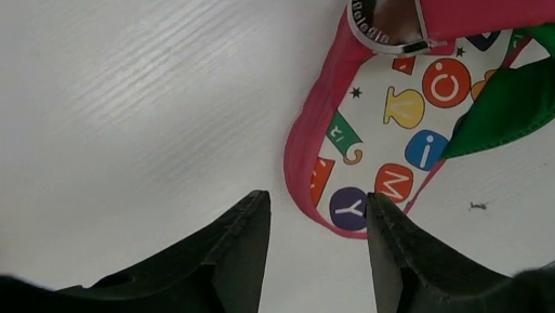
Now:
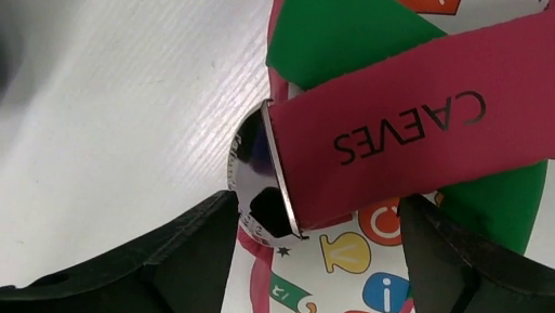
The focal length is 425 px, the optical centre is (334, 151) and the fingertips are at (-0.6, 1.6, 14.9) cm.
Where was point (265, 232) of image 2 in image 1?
[384, 40]
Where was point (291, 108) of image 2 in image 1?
out of view
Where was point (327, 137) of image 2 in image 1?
out of view
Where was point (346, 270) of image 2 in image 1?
[399, 124]
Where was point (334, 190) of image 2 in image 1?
[464, 13]
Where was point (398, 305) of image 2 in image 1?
[431, 163]
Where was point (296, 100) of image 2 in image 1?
out of view
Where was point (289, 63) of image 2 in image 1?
out of view
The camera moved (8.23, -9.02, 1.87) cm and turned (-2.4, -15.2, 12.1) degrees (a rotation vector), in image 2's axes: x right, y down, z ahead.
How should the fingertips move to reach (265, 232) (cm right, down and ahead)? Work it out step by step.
In image 1: (384, 40)
Lens distortion: small
Corrected for the turn = (384, 40) rotated by (2.4, 15.2, -12.1) degrees = (476, -8)
Parallax in y = -8 - 232 = -240 px
Pixels from centre = -8 - 151 = -159 px
Depth = (focal length · move down - pixels from centre · move ahead) / parallax = (425 · (-9.02) - (-159) · 1.87) / (-240) = (-3833.5 - (-297.33)) / (-240) = -3536.17 / (-240) = 14.7 cm
Right of the camera = (x - centre x) · depth / focal length = (265 - 334) · 14.7 / 425 = -2.4 cm
Down from the camera = (y - centre y) · depth / focal length = (232 - 151) · 14.7 / 425 = 2.8 cm
Offset = (right, down, depth) - fingertips = (-2.4, 2.8, 14.7) - (-0.6, 1.6, 14.9) = (-1.8, 1.2, -0.2) cm
Would the fingertips close on that exact spot? yes
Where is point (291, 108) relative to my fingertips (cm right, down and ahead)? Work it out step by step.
In image 1: out of view, so can't triangulate
Depth by eye ≈ 14.1 cm
Right of the camera = (x - centre x) · depth / focal length = (291 - 334) · 14.1 / 425 = -1.4 cm
Down from the camera = (y - centre y) · depth / focal length = (108 - 151) · 14.1 / 425 = -1.4 cm
Offset = (right, down, depth) - fingertips = (-1.4, -1.4, 14.1) - (-0.6, 1.6, 14.9) = (-0.8, -3.0, -0.8) cm
Would the fingertips close on that exact spot? no
